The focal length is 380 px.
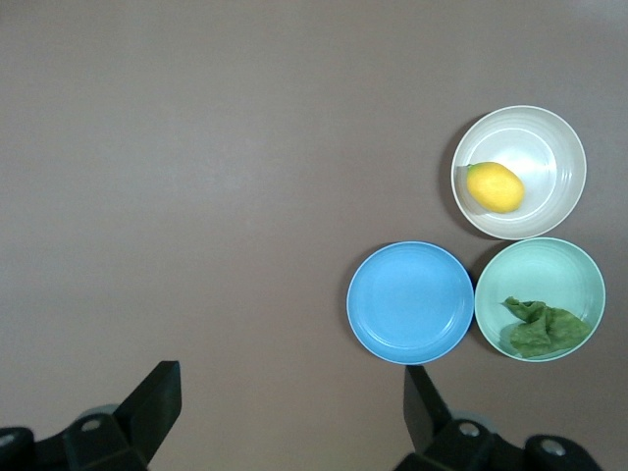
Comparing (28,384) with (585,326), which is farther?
(28,384)

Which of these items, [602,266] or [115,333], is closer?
[602,266]

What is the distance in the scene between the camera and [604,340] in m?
0.61

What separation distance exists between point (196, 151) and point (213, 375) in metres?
0.38

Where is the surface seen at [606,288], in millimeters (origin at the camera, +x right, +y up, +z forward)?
(459, -78, 597)

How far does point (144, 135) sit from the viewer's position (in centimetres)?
60.7

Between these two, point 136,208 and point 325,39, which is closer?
point 325,39

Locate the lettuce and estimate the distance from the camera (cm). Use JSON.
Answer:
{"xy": [545, 329], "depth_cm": 58.7}

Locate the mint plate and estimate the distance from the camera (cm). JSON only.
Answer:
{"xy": [554, 276], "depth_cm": 59.2}

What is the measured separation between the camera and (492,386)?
2.054 ft

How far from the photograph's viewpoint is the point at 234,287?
2.064ft

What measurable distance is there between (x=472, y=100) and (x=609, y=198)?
0.26 metres

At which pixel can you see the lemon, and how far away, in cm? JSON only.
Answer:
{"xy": [493, 187], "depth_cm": 53.8}

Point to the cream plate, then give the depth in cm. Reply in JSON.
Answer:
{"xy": [554, 201], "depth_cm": 57.5}

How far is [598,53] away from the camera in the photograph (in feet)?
1.84

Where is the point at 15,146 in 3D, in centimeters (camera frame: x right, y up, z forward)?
(-49.5, 15.3, 61.9)

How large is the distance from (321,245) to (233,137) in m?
0.22

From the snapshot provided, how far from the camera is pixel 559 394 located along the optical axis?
2.041 ft

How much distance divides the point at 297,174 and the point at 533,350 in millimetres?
465

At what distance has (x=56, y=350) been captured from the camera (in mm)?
658

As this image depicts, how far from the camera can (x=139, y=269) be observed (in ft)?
2.08
